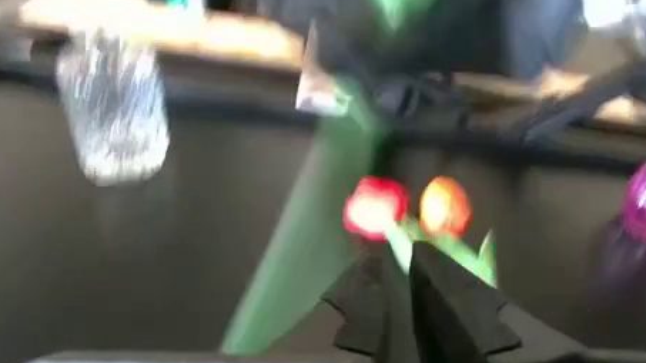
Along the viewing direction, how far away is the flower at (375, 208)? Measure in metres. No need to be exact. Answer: roughly 0.34 metres
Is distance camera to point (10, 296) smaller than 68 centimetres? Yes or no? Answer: yes
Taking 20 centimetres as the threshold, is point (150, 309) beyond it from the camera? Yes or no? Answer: yes
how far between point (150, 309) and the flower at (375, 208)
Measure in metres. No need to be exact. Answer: roughly 0.16 metres
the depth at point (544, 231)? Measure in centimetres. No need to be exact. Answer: roughly 37 centimetres
